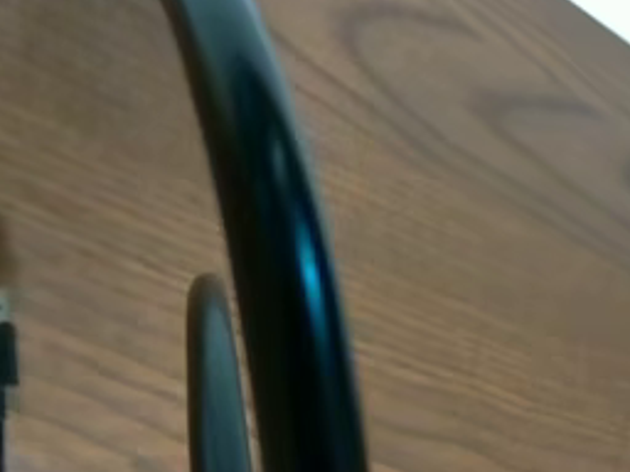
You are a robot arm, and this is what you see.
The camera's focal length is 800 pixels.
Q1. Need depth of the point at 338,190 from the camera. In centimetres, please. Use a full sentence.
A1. In this image, the depth of the point at 338,190 is roughly 40.5 centimetres.

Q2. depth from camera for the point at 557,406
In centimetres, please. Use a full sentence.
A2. By my estimate, the point at 557,406 is 47.3 centimetres from the camera.

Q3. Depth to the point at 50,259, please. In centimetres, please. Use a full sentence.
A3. The distance between the lens and the point at 50,259 is 32.0 centimetres.

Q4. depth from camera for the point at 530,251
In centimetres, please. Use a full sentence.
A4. Looking through the camera, the point at 530,251 is about 47.9 centimetres away.

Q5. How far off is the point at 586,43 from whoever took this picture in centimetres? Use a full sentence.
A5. The camera sees the point at 586,43 at a depth of 53.6 centimetres.

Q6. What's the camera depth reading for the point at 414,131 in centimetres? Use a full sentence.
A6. Measured from the camera, the point at 414,131 is 43.9 centimetres away.

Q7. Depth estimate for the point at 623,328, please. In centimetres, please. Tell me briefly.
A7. The scene depth at the point at 623,328 is 51.9 centimetres.

